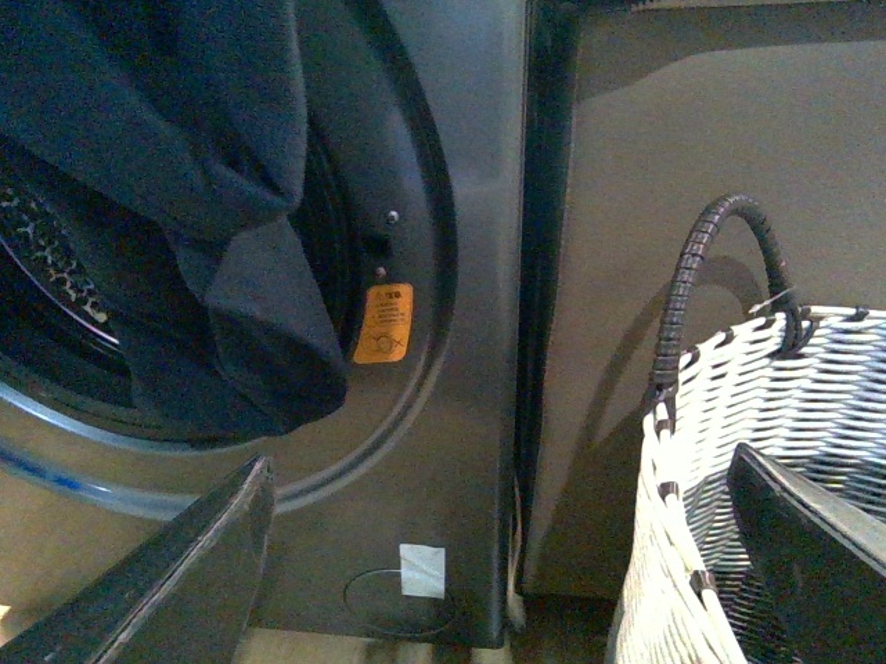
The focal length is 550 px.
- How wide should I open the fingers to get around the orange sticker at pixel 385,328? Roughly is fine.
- I'd say 3 cm.
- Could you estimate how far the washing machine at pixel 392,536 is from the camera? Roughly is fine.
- 48 cm, roughly.
